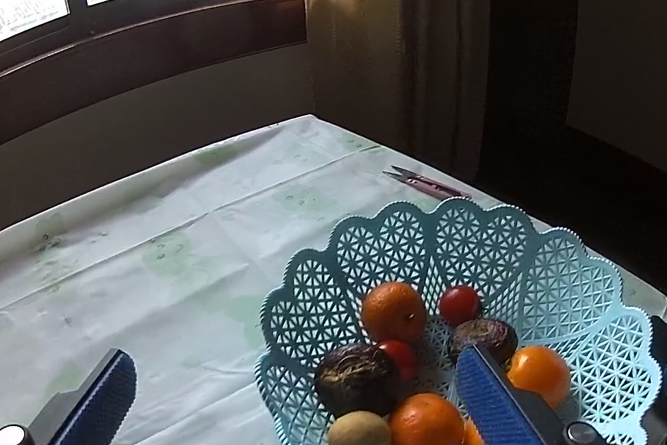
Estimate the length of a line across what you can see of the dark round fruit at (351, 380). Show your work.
Physical size ≈ 4.0 cm
Edges: (313, 381), (399, 379)
Apparent size = √((399 - 313)² + (381 - 379)²) = 86 px
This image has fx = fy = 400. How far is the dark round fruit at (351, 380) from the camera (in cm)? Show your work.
Distance = focal length · physical size / apparent size = 400 · 4.0 / 86 = 18.6 cm
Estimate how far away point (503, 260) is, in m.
0.244
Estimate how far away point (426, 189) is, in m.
0.375
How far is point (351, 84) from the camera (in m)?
0.821
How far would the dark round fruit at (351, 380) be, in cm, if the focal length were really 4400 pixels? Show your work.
Distance = focal length · physical size / apparent size = 4400 · 4.0 / 86 = 204.7 cm
